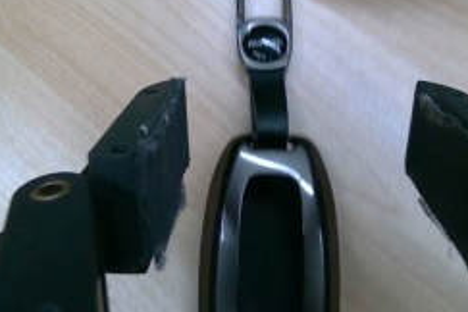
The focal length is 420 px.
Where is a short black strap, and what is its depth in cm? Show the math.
Position in the image: (266, 81)
Endpoints: (251, 109), (285, 107)
Size in pixels = √((285 - 251)² + (109 - 107)²) = 34 px
True size ≈ 1.2 cm
Depth = focal length × true size / size in pixels = 420 × 1.2 / 34 = 14.8 cm
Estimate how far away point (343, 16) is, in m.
0.166
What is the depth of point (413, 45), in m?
0.162
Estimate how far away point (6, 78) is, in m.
0.153
